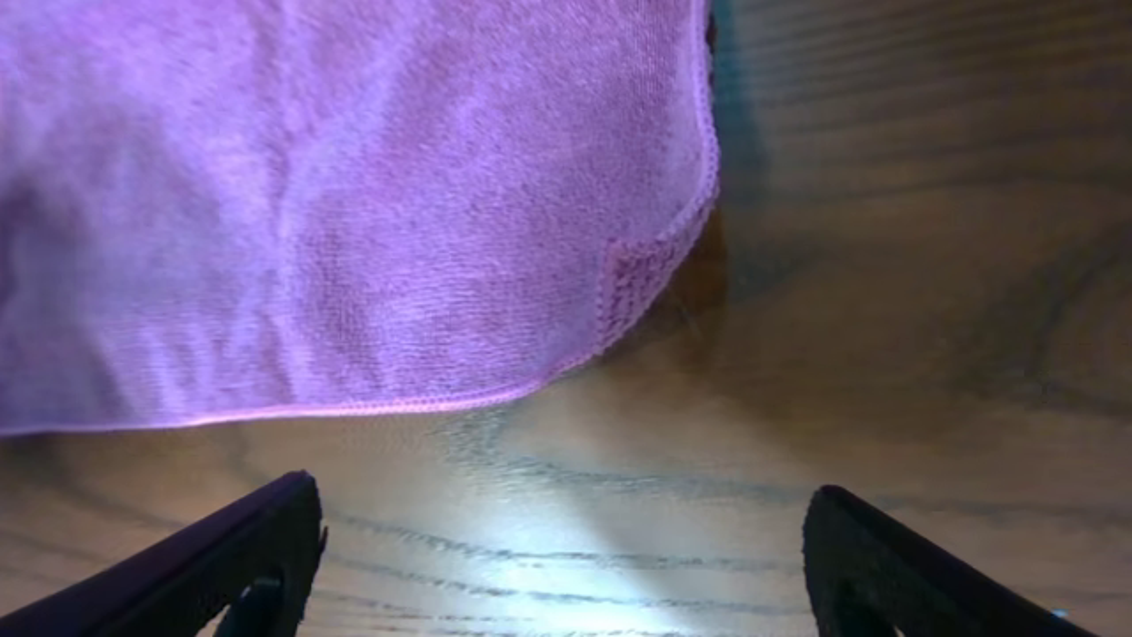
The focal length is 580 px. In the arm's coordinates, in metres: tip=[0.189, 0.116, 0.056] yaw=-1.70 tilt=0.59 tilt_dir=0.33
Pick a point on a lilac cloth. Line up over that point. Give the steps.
Lilac cloth: at (356, 200)
Where the gripper would land: (631, 463)
Gap right in the picture ≈ -0.088 m
Gap up in the picture ≈ 0.080 m
Picture right, in the arm's axes = (cos(yaw), sin(yaw)) = (cos(-1.70), sin(-1.70)) = (-0.129, -0.992)
Picture up, in the arm's axes = (-sin(yaw), cos(yaw)) = (0.992, -0.129)
Move = gap right * picture right + gap up * picture up = -0.088 * (-0.129, -0.992) + 0.080 * (0.992, -0.129) = (0.091, 0.077) m
Goal = tip + move = (0.189, 0.116) + (0.091, 0.077) = (0.280, 0.193) m
Length of the move = sqrt(0.091^2 + 0.077^2) = 0.119 m
Lined up before moving (within 0.02 m)? 0.119 >= 0.02, so no
